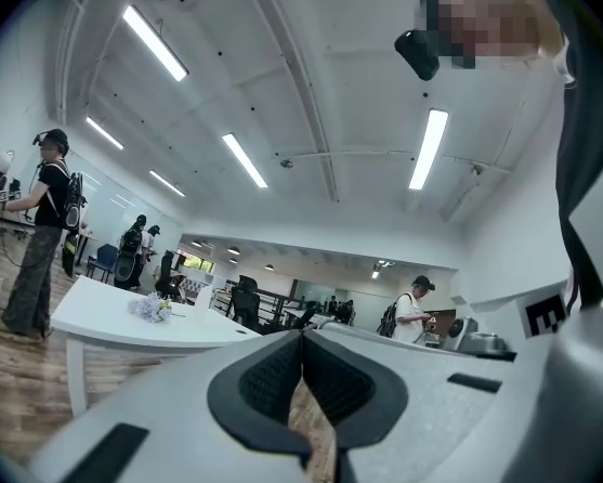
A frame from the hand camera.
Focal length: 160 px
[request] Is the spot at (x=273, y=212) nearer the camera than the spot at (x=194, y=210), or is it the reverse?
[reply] The spot at (x=273, y=212)
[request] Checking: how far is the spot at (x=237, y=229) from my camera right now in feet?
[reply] 15.4 feet
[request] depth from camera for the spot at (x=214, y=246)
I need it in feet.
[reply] 20.7 feet
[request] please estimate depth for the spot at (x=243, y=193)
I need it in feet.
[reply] 16.6 feet
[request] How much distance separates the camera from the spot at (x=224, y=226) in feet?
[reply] 16.1 feet
